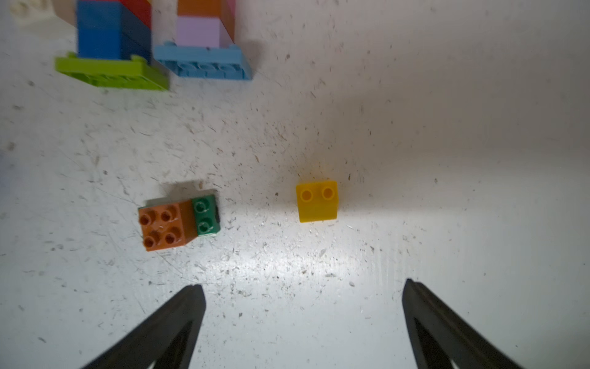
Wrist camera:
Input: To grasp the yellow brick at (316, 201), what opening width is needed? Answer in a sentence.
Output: I'd say 3.2 centimetres.
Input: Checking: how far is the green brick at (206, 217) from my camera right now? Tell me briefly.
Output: Roughly 17.6 centimetres.
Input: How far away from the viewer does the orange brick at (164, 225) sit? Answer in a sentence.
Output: It's roughly 15.7 centimetres from the lens.
